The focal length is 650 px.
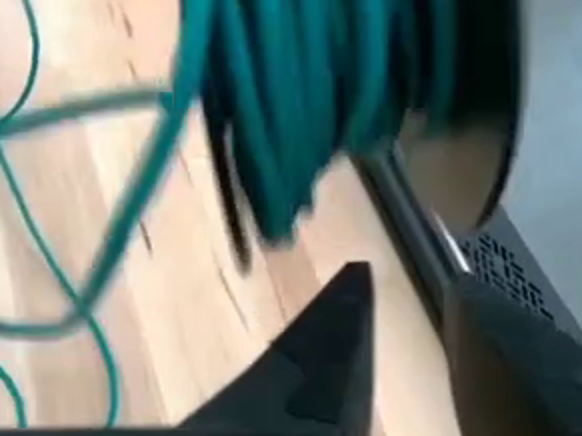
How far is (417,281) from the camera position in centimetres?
33.7

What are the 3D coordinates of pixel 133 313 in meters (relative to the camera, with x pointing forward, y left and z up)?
(0.277, 0.064, -0.039)

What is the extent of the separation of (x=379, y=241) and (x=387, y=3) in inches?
10.50

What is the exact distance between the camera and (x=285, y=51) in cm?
8.3

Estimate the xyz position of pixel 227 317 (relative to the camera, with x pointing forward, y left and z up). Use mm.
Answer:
(291, 27, -43)

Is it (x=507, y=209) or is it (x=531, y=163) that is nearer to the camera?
(x=507, y=209)

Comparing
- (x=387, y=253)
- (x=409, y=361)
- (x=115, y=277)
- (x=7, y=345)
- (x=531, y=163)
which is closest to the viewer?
(x=7, y=345)

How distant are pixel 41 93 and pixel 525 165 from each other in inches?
61.50

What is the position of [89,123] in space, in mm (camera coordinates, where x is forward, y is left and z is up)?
(319, 96, 46)

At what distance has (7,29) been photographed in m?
0.33

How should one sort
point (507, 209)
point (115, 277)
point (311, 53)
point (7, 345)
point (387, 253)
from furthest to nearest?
1. point (507, 209)
2. point (387, 253)
3. point (115, 277)
4. point (7, 345)
5. point (311, 53)

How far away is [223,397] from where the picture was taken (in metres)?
0.07

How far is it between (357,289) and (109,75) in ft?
0.91

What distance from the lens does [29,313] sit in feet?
0.86

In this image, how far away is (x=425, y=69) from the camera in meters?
0.09

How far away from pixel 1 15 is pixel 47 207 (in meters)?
0.12

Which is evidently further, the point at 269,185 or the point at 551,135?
the point at 551,135

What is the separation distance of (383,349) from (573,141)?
1740 mm

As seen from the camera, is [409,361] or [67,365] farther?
[409,361]

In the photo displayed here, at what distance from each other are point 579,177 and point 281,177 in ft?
6.09

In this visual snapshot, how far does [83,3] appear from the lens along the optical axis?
0.36 meters

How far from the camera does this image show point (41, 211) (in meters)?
0.29

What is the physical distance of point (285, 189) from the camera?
0.295 feet
